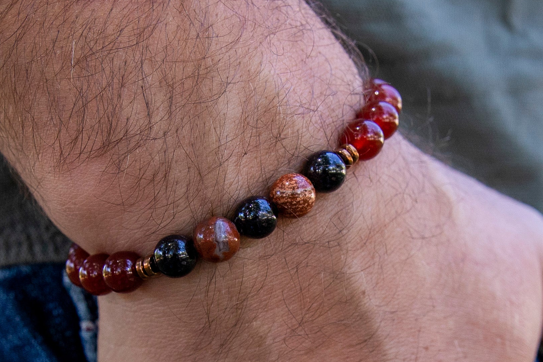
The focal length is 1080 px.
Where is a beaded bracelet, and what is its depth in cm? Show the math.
Pixel: (250, 210)
Opposite edges: (90, 292), (400, 109)
Apparent size = √((400 − 90)² + (292 − 109)²) = 360 px
Physical size ≈ 7.2 cm
Depth = focal length × physical size ÷ apparent size = 1080 × 7.2 ÷ 360 = 21.6 cm
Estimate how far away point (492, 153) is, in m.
0.279
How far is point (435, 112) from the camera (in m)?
0.273
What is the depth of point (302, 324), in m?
0.220
